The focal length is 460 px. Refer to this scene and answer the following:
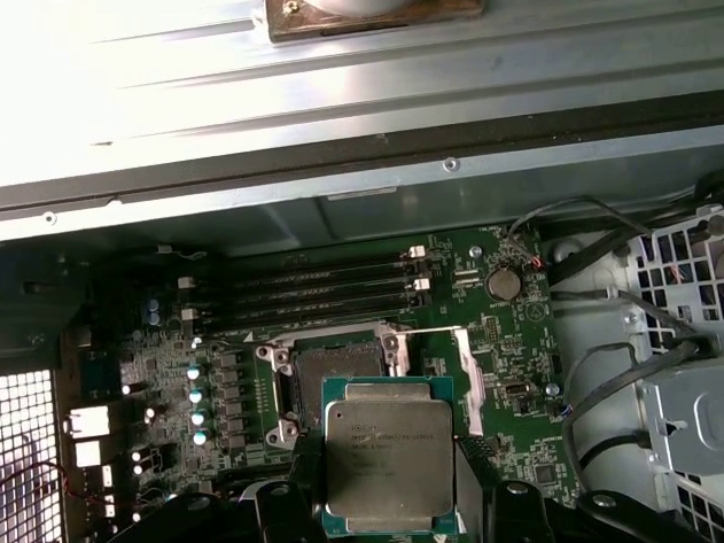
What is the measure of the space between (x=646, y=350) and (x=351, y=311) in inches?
7.74

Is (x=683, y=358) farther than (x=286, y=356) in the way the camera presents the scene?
No

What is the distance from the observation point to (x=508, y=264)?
29.5 centimetres

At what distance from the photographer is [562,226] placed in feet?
1.025

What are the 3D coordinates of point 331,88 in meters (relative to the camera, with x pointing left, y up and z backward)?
(0.022, 0.132, -0.330)

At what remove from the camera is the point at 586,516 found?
3.92 inches

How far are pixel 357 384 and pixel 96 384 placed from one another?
215mm

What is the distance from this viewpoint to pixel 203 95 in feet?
1.091

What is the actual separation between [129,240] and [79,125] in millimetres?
158

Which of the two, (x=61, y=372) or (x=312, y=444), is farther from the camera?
(x=61, y=372)

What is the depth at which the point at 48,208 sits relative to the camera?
0.502 feet

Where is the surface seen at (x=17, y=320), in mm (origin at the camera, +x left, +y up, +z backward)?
(165, -24, -216)

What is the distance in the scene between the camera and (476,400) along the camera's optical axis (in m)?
0.289

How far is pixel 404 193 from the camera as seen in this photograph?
0.203m

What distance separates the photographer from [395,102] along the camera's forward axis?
1.070 feet

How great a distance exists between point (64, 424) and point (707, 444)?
0.338 m

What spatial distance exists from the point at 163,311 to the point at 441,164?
22.5 cm

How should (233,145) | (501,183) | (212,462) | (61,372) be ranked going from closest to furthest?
1. (501,183)
2. (61,372)
3. (212,462)
4. (233,145)

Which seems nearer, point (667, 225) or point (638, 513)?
point (638, 513)

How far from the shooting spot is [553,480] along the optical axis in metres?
0.283

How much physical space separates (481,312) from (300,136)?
0.176 meters

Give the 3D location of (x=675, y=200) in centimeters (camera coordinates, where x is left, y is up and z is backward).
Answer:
(-19.7, 4.5, -28.2)

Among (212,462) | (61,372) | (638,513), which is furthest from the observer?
(212,462)
